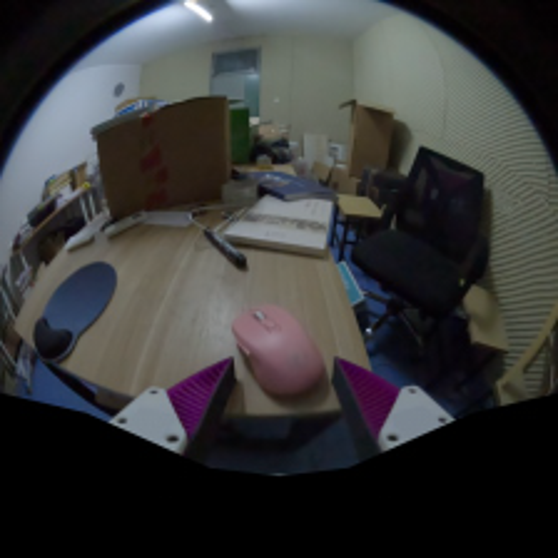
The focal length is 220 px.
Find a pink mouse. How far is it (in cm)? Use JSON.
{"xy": [280, 349], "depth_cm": 17.8}
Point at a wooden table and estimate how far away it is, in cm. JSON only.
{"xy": [175, 300], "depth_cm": 27.1}
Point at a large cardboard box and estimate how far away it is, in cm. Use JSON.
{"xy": [163, 150], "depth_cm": 45.0}
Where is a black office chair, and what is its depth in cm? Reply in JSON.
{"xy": [424, 245], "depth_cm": 93.9}
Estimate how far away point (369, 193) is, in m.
1.546
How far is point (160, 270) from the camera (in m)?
0.323
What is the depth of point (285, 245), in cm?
35.5
